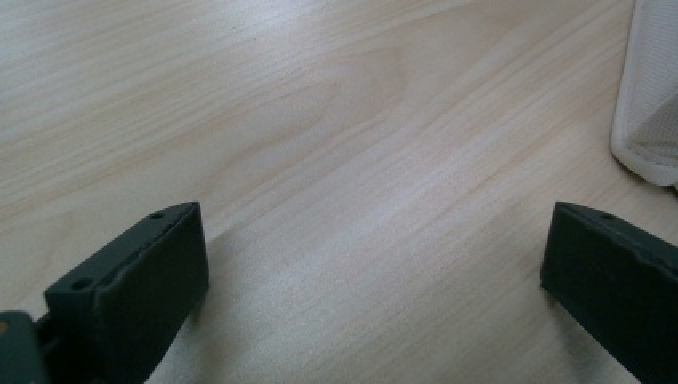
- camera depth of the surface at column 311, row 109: 12.8 cm
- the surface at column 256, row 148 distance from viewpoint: 12.1 cm
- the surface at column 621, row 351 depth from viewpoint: 6.4 cm
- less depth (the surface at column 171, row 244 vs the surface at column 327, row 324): The surface at column 171, row 244
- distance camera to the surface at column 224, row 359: 9.2 cm
